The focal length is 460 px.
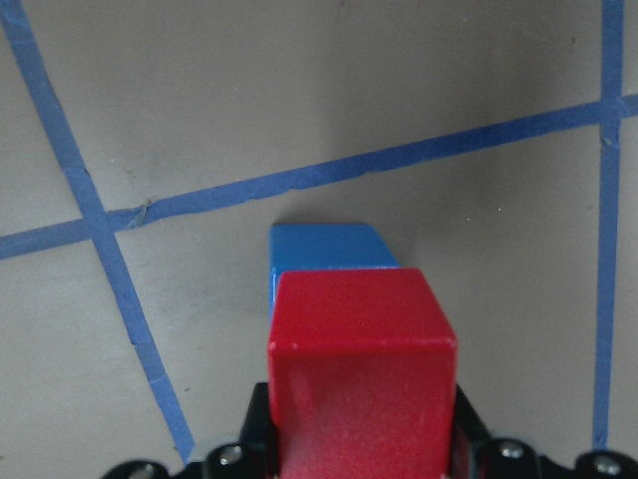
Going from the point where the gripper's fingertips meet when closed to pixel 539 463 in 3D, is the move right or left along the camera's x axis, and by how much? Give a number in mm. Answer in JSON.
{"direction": "right", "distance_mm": 39}

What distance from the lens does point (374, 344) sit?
0.124m

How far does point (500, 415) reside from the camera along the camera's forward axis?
26.8cm

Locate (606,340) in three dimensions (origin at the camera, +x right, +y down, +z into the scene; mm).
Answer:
(159, 56, 257)

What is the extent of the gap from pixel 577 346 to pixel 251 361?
7.03 inches

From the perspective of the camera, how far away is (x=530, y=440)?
0.910ft

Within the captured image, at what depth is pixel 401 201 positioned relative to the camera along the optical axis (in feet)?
0.705

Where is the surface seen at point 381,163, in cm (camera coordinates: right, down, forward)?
(2.7, -3.4, 20.8)

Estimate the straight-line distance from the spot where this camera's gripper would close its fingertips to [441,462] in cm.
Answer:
3.7

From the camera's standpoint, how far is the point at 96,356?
0.743 ft

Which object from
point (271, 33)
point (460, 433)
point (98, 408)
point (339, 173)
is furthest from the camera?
point (98, 408)

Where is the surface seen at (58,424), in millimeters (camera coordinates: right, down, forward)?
(-135, 95, 238)

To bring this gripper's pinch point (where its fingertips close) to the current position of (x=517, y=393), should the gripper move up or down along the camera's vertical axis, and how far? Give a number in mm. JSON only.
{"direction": "down", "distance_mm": 30}

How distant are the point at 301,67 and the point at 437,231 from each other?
0.320 ft

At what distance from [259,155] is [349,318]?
9.7 centimetres

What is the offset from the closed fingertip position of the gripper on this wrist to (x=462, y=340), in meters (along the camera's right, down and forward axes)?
(0.063, -0.004, 0.086)

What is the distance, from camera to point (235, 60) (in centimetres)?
18.7

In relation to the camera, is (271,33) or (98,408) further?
(98,408)

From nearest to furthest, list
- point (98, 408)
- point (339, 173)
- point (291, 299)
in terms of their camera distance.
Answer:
point (291, 299)
point (339, 173)
point (98, 408)

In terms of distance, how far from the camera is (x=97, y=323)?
0.220m

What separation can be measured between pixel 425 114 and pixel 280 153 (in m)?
0.065

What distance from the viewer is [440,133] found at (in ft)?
0.675

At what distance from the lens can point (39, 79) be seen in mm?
181

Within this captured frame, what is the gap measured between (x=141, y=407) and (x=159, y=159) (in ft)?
0.429

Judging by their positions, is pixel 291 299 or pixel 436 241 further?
pixel 436 241

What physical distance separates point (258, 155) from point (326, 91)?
0.039 meters
